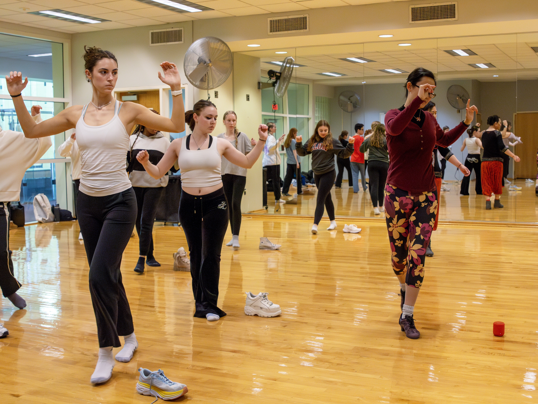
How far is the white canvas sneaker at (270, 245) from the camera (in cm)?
656.2
